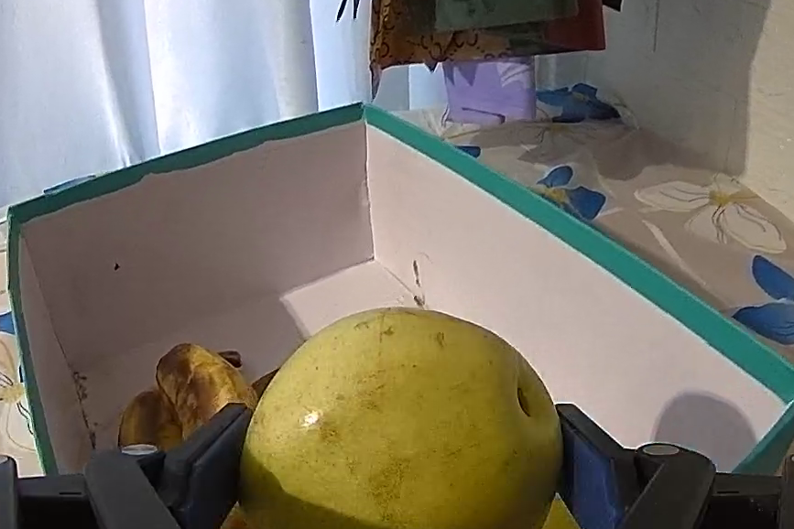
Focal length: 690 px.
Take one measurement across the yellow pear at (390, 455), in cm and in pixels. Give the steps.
Real span ≈ 5.5 cm
Endpoints: (243, 455), (561, 455)
Span in pixels = 561 - 243 = 318 px
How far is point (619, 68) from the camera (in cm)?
59.9
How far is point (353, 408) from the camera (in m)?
0.106
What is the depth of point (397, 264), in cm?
41.5
